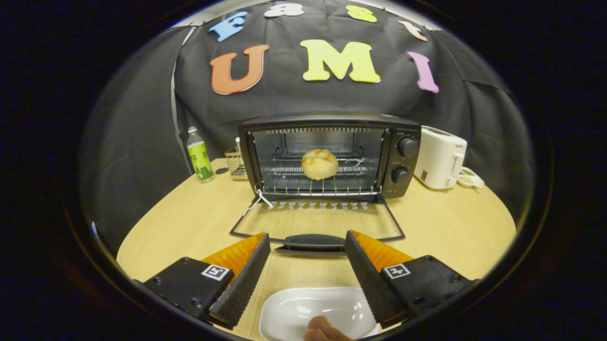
Prompt: is the bun thinner than 50 millimetres across
(yes/no)
Response: No

Prompt: In three-dimensional space, how far apart are the bun seen at (x=319, y=164) and the dropped door seen at (x=317, y=226)? Reply in plain English.
Response: distance from the bun to the dropped door is roughly 125 millimetres

